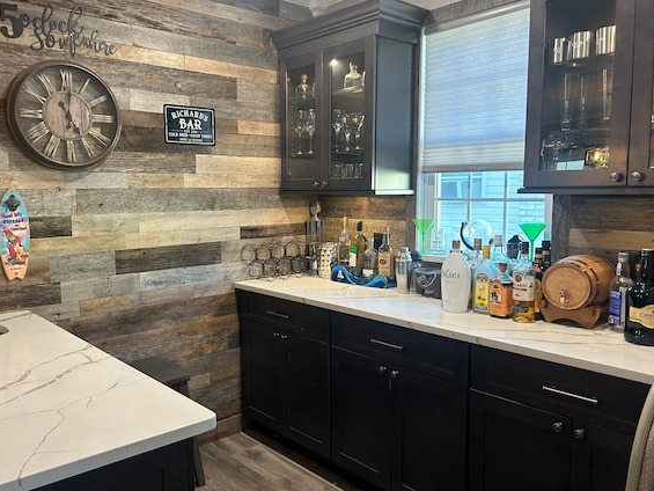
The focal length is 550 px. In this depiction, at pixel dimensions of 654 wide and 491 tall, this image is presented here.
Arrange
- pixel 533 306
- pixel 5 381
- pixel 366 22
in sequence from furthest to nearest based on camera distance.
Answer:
pixel 366 22
pixel 533 306
pixel 5 381

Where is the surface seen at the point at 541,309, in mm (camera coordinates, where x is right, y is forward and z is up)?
(869, 2264, -261)

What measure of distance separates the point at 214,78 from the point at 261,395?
1.85m

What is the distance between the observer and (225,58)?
3142 mm

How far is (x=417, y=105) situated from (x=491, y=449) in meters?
1.82

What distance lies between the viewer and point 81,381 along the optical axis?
156cm

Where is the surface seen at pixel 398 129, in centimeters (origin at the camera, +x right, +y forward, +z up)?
(39, 300, 63)

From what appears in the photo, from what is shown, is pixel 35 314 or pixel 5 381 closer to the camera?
pixel 5 381

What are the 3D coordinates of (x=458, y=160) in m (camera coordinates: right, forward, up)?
(0.70, 2.93, 0.45)

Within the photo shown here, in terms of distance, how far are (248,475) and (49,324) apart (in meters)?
1.30

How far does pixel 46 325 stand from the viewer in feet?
7.21

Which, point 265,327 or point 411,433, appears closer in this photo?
point 411,433

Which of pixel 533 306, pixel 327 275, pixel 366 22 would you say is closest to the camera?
pixel 533 306

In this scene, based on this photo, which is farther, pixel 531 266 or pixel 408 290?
pixel 408 290

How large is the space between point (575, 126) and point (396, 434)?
1.47 metres

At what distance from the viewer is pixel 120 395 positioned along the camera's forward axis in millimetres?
1451

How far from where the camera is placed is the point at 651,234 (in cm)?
223

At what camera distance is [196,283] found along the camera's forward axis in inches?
123

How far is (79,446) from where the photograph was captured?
1.18 metres

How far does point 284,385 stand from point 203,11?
2.12m

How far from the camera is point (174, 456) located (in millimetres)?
1324

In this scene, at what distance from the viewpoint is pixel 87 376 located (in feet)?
5.24

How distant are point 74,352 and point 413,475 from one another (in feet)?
4.84
